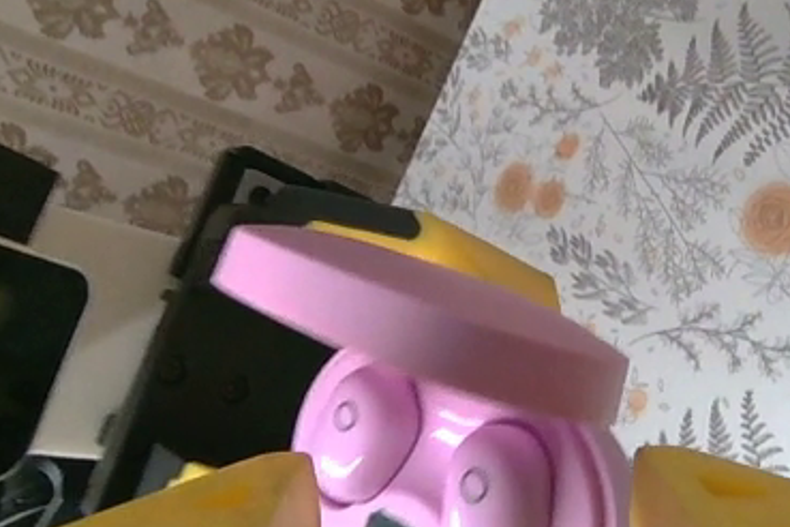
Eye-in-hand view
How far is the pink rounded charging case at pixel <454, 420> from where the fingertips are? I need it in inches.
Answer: 1 inch.
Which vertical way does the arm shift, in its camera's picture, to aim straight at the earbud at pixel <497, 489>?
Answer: Down.
